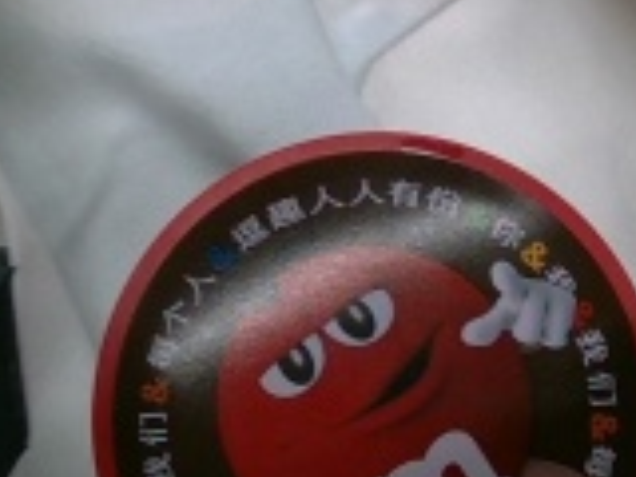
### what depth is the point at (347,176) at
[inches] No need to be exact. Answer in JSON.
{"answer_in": 4}

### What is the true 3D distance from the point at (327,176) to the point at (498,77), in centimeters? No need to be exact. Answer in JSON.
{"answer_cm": 9}

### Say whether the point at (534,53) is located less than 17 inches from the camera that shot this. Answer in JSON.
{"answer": true}

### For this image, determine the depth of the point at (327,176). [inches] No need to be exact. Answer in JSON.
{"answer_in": 4}

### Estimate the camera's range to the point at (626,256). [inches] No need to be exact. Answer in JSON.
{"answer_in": 7}

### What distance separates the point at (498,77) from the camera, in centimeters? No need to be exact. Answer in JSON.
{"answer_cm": 18}

